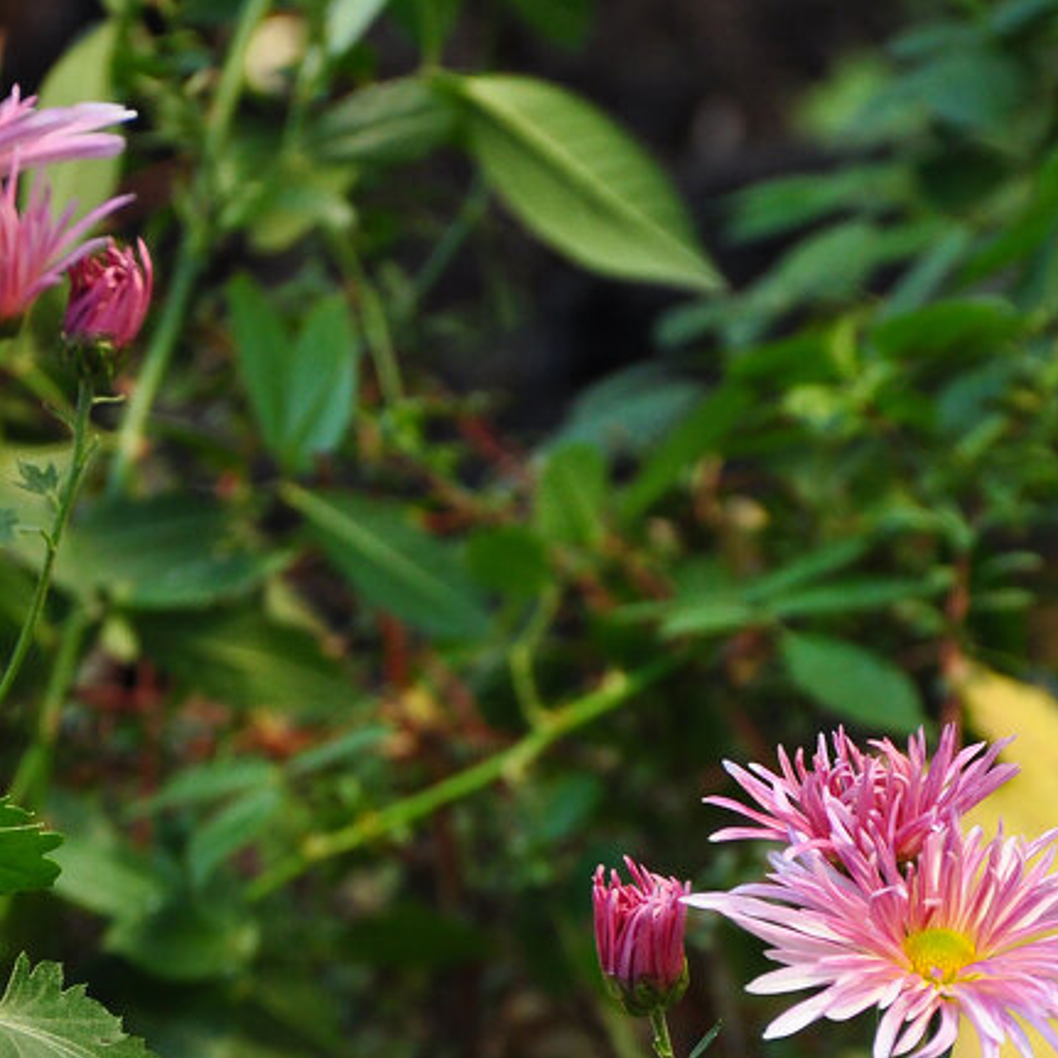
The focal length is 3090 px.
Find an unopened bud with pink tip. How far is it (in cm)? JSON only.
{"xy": [641, 938], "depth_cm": 41.7}
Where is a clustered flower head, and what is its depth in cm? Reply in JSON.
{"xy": [956, 919], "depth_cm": 39.7}
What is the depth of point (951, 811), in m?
0.403
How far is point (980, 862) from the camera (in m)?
0.397
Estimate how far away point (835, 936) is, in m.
0.394
